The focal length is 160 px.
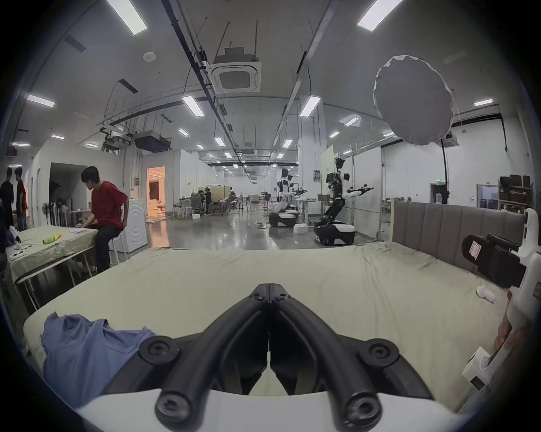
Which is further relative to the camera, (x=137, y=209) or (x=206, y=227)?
(x=206, y=227)

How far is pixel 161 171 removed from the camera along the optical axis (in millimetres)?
6293

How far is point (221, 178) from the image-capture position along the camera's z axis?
25.080 feet

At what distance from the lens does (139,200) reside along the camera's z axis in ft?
7.059

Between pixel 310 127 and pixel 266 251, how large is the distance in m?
6.603

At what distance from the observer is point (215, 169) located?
7564 mm

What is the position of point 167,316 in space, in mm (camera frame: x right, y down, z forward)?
(-312, 303, 355)

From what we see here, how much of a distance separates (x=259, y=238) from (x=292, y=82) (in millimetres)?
5858

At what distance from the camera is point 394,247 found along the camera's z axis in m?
0.957

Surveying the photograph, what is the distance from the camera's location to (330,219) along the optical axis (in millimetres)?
2683

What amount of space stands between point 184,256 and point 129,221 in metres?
1.953

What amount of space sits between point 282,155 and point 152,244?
7.361m

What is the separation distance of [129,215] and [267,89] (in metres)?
6.471

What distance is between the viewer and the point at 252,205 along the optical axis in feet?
24.091

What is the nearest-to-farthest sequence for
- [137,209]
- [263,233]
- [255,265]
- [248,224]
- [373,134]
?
[255,265] → [137,209] → [263,233] → [248,224] → [373,134]

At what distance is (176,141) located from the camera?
6.831 metres

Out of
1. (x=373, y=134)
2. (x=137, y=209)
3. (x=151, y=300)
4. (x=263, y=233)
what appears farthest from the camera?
(x=373, y=134)

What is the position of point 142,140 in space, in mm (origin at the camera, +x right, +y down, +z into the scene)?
(-5191, -3091, 4636)

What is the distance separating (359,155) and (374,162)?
59.1 cm

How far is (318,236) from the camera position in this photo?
2.714 metres

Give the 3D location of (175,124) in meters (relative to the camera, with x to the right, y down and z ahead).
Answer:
(-4.994, -4.865, 6.508)

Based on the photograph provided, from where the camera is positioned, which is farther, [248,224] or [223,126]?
[223,126]

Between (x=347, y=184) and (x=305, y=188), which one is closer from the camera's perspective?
(x=347, y=184)
